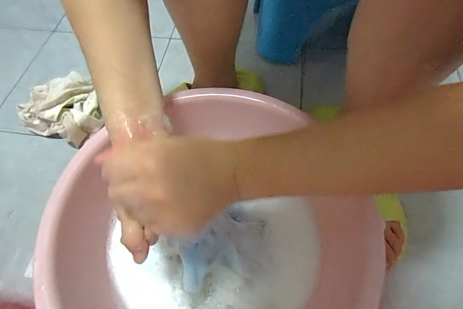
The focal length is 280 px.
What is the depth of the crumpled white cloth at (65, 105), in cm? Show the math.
Opposite edges: (21, 122), (96, 93)
True size ≈ 15.0 cm
Apparent size = √((96 - 21)² + (122 - 93)²) = 80 px
Depth = focal length · true size / apparent size = 280 · 15.0 / 80 = 52.5 cm
